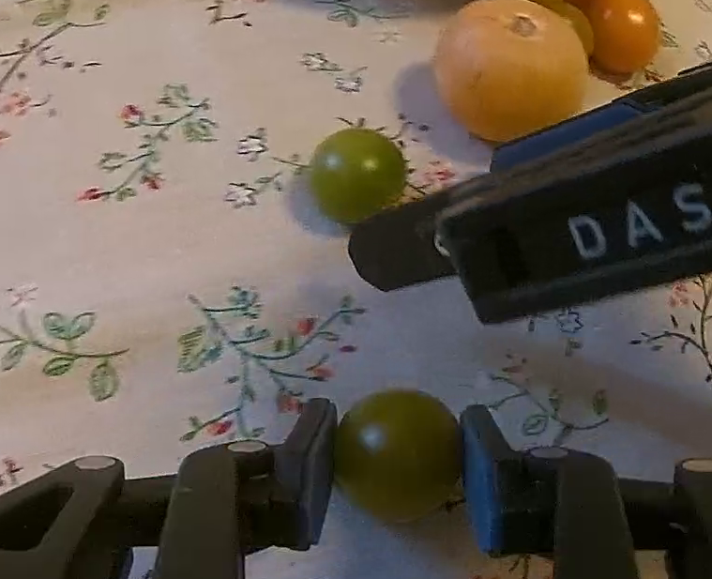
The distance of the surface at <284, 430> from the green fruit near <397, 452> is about 45 mm.
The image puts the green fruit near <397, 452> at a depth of 137 mm.
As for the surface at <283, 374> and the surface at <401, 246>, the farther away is the surface at <283, 374>.
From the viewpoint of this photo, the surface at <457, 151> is 227 mm away.
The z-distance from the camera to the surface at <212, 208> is 201 mm.
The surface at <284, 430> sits 173 mm from the camera.
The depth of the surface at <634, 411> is 189 mm.
